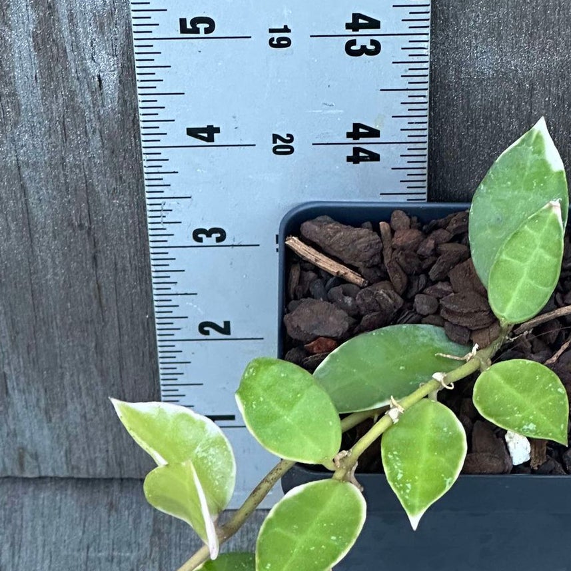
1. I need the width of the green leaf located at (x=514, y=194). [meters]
0.014 meters
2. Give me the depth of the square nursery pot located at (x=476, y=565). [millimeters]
288 millimeters
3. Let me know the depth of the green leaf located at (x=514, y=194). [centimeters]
27.6 centimeters
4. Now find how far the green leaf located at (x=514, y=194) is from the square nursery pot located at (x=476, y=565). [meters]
0.061 meters
